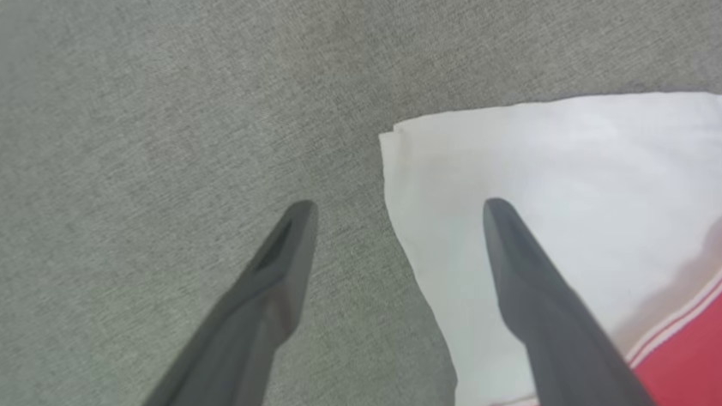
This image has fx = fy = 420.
Could you estimate how far the point at <22, 274> is from the camera? about 18.1 centimeters
please estimate depth for the point at <90, 223> about 17.5 centimeters
How far does the point at <478, 338> lie from the point of view of this shot? about 16.2 centimeters
Camera distance of the point at <472, 39>? about 15.3 centimeters
